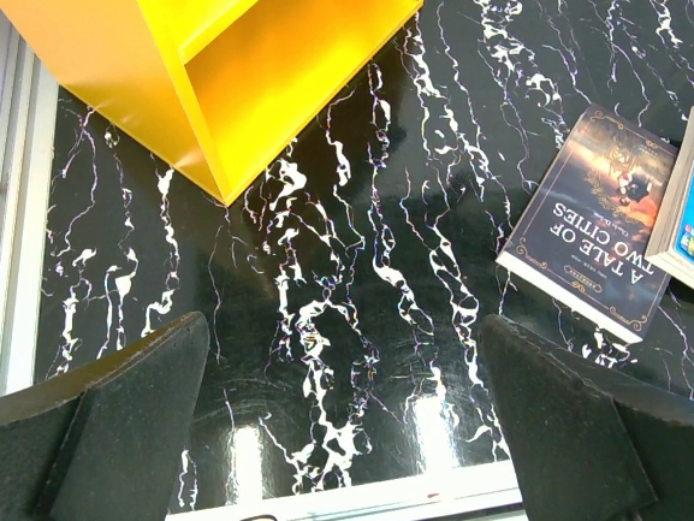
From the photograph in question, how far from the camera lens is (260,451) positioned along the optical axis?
0.383 metres

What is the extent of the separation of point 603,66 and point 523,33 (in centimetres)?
10.0

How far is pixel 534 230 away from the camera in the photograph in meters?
0.433

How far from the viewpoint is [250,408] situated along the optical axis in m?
0.395

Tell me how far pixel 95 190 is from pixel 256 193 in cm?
15.8

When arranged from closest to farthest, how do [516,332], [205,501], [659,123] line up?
1. [516,332]
2. [205,501]
3. [659,123]

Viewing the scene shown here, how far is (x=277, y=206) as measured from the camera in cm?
46.3

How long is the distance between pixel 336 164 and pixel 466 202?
13.7 cm

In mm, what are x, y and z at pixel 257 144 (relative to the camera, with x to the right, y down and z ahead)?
(-89, -115, 471)

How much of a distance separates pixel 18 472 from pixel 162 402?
48 millimetres

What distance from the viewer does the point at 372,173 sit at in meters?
0.479

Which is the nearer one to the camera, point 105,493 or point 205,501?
point 105,493

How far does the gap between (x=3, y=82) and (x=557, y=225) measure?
1.930ft

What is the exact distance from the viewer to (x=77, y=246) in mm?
442

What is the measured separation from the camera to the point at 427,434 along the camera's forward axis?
1.286ft

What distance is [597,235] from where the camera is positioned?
0.435m

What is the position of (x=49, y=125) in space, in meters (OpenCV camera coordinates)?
(-0.308, -0.140, 0.488)

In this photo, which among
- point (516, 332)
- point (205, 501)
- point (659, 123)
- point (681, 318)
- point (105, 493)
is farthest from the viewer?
point (659, 123)

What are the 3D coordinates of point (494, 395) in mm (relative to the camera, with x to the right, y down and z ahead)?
(44, 40, 138)

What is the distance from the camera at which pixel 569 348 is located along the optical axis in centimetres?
42.1

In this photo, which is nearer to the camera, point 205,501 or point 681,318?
point 205,501

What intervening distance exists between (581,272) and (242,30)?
0.435 meters
